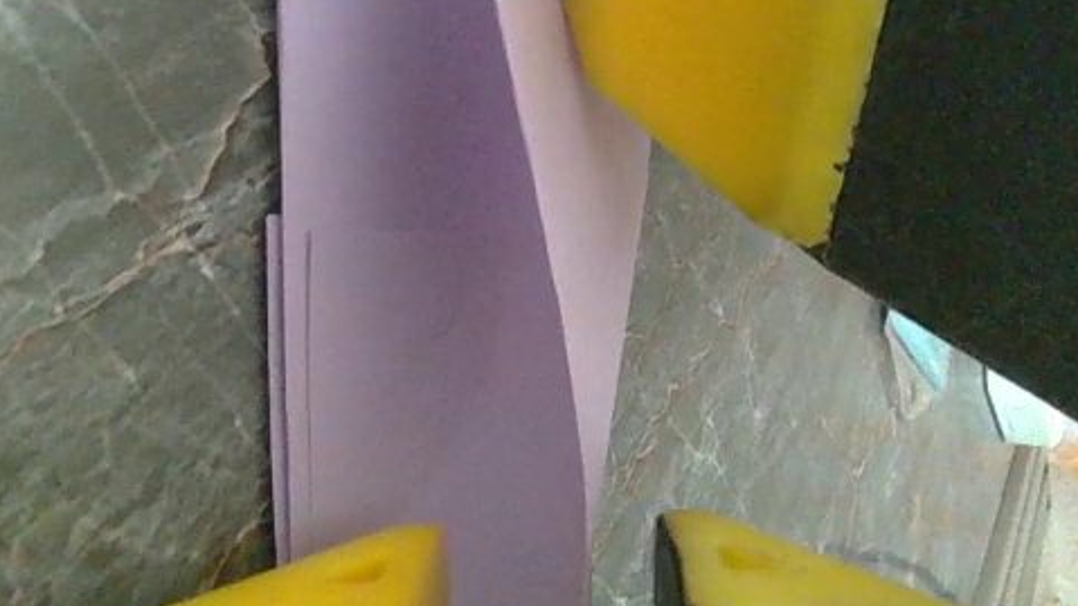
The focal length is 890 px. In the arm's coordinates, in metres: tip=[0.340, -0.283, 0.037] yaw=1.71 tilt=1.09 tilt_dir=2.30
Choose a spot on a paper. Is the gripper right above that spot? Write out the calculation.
Paper: pixel (462, 185)
Going straight down, the gripper lands at: (507, 550)
Offset right in the image ~ -0.003 m
Offset up in the image ~ 0.041 m
Image right, in the arm's axes = (cos(yaw), sin(yaw)) = (cos(1.71), sin(1.71)) = (-0.139, 0.990)
Image up, in the arm's axes = (-sin(yaw), cos(yaw)) = (-0.990, -0.139)
Move = offset right * image right + offset up * image up = -0.003 * (-0.139, 0.990) + 0.041 * (-0.990, -0.139) = (-0.040, -0.009) m
New position = tip + move = (0.340, -0.283) + (-0.040, -0.009) = (0.300, -0.292) m
Distance to move = sqrt((-0.040)**2 + (-0.009)**2) = 0.041 m
Lined up (within 0.02 m)? 0.041 >= 0.02, so no
